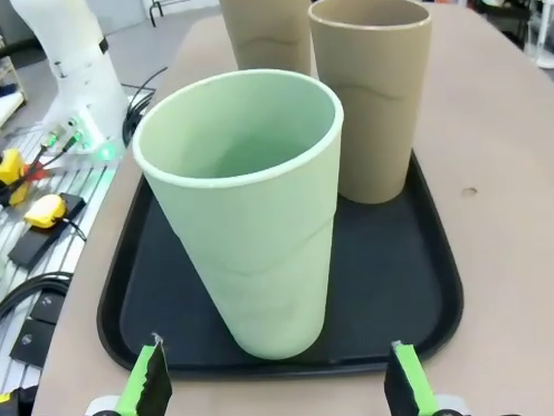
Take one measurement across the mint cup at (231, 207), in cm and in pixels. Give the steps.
True size: about 13.1 cm
Edge pixels: (223, 318), (242, 71)
Size in the image = sqrt((242 - 223)^2 + (318 - 71)^2) = 248 px
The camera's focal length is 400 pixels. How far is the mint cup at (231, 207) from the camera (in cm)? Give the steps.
Distance = focal length * true size / size in the image = 400 * 13.1 / 248 = 21.1 cm
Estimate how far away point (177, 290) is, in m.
0.30
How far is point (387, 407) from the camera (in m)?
0.23
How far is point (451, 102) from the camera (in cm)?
43.3
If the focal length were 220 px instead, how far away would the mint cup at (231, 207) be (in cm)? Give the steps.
Distance = focal length * true size / size in the image = 220 * 13.1 / 248 = 11.6 cm
